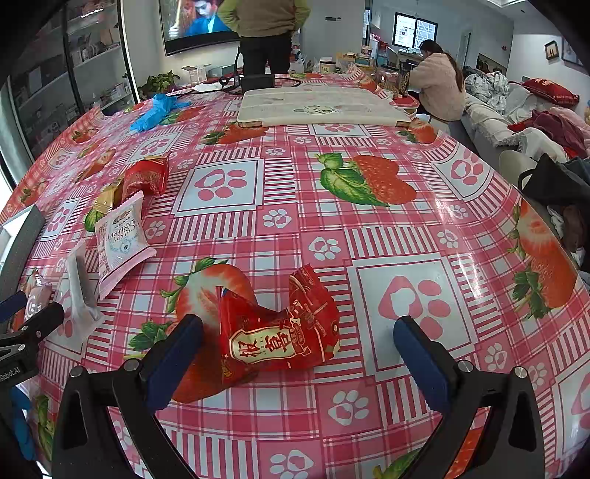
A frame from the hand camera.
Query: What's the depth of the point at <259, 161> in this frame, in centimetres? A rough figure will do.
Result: 20
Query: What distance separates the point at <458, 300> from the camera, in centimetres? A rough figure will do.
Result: 12
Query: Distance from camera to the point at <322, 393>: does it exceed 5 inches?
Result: No
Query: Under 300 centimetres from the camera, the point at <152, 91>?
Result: Yes
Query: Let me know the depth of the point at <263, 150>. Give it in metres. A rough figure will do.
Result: 0.21
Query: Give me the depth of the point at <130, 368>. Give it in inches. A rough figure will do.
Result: 2
